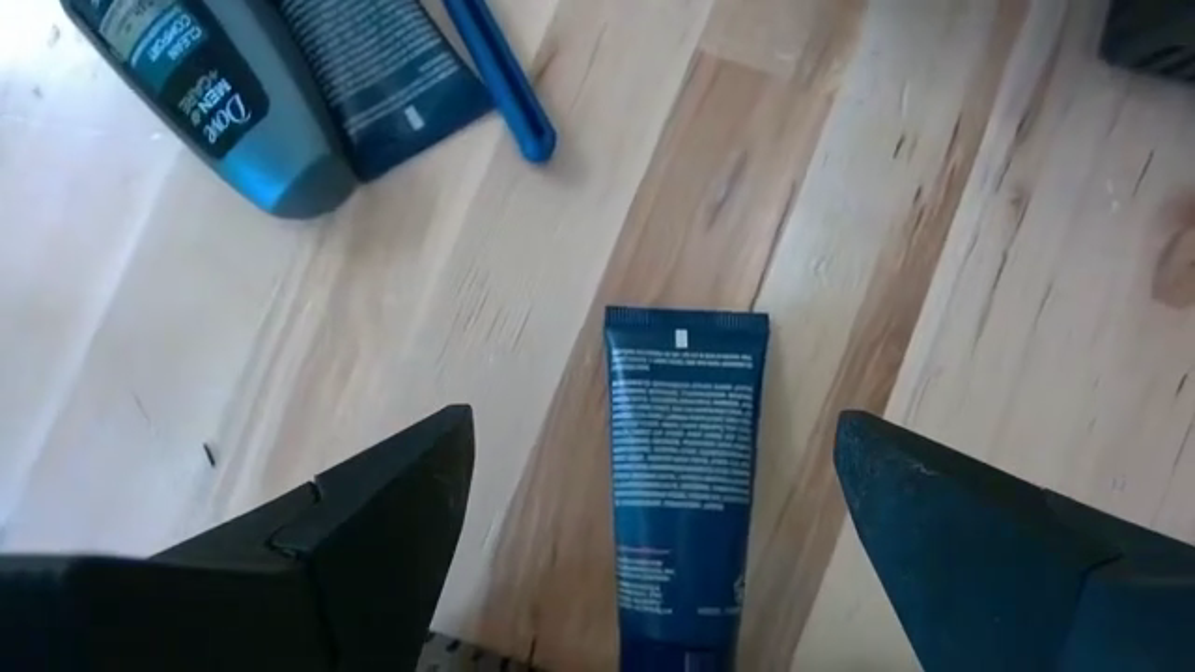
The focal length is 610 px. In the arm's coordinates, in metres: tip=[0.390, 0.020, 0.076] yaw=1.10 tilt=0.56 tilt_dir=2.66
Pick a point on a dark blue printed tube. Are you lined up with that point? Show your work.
Dark blue printed tube: at (682, 353)
Going straight down, the gripper lands at: (640, 453)
Gap right in the picture ≈ 0.012 m
Gap up in the picture ≈ 0.026 m
Picture right, in the arm's axes = (cos(yaw), sin(yaw)) = (cos(1.10), sin(1.10)) = (0.454, 0.891)
Picture up, in the arm's axes = (-sin(yaw), cos(yaw)) = (-0.891, 0.454)
Move = gap right × picture right + gap up × picture up = 0.012 × (0.454, 0.891) + 0.026 × (-0.891, 0.454) = (-0.018, 0.022) m
Target = tip + move = (0.390, 0.020) + (-0.018, 0.022) = (0.372, 0.042) m
Distance to move = √((-0.018)² + 0.022²) = 0.028 m
Lined up (within 0.02 m)? 0.028 ≥ 0.02, so no
